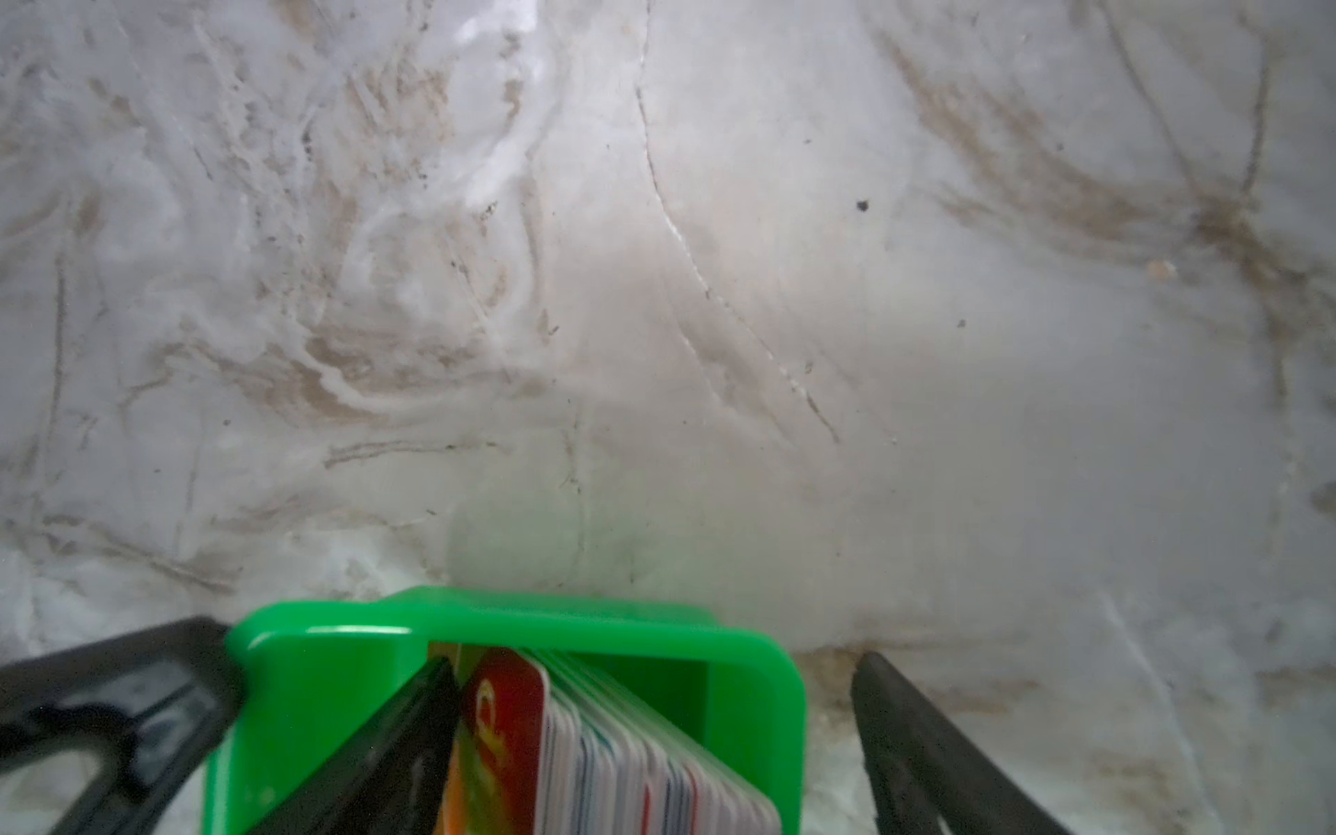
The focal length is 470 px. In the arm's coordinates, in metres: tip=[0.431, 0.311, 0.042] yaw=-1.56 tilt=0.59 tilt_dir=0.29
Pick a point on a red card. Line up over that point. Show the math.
Red card: pixel (506, 724)
Where the gripper would land: (661, 682)
Gap right in the image ≈ -0.022 m
Gap up in the image ≈ 0.000 m
Image right, in the arm's axes = (cos(yaw), sin(yaw)) = (cos(-1.56), sin(-1.56)) = (0.011, -1.000)
Image up, in the arm's axes = (-sin(yaw), cos(yaw)) = (1.000, 0.011)
Move = gap right × image right + gap up × image up = -0.022 × (0.011, -1.000) + 0.000 × (1.000, 0.011) = (0.000, 0.022) m
New position = tip + move = (0.431, 0.311) + (0.000, 0.022) = (0.431, 0.333) m
Length of the move = √(0.000² + 0.022²) = 0.022 m
Lined up to begin with (within 0.02 m)? 0.022 ≥ 0.02, so no
